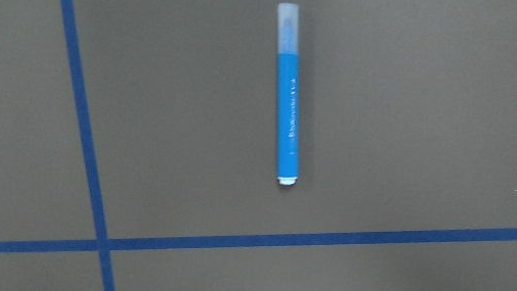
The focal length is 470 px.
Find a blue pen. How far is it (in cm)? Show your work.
Position in the image: (288, 11)
Endpoints: (288, 3), (288, 185)
Apparent size = 185 - 3 = 182 px
True size ≈ 13.3 cm
Distance = focal length · true size / apparent size = 470 · 13.3 / 182 = 34.3 cm
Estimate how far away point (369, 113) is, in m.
0.359
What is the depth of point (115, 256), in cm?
39.6
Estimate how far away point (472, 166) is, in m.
0.359
